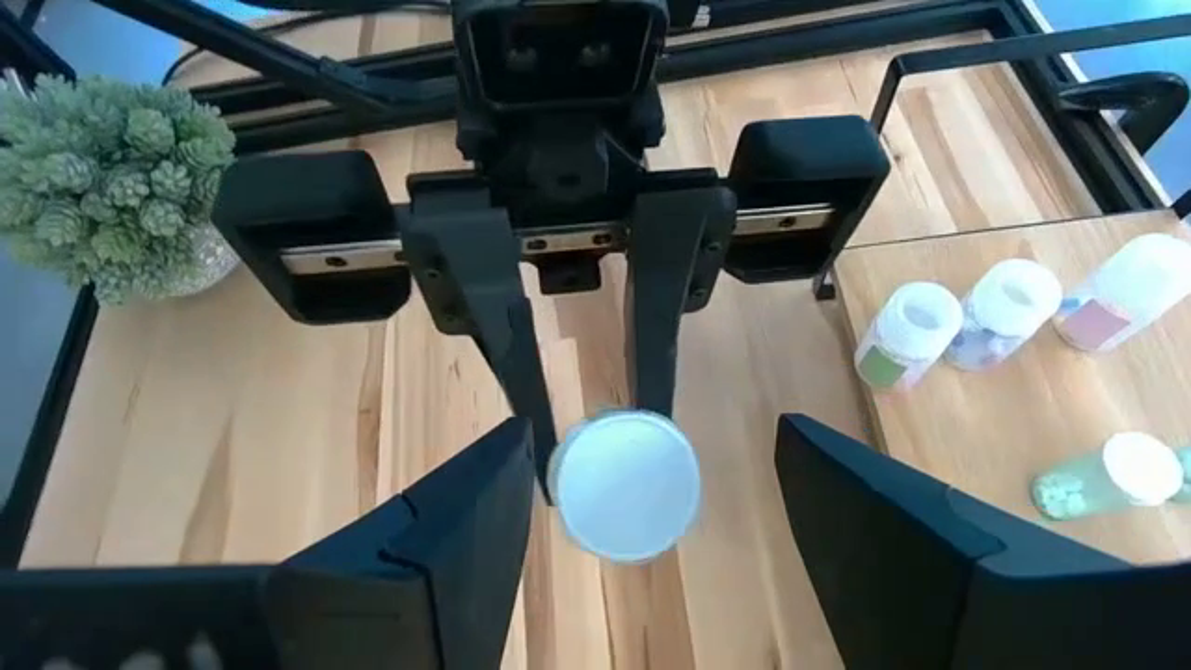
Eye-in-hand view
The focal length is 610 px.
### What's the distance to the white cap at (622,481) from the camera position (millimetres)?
120

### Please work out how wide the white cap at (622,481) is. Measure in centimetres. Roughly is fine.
3

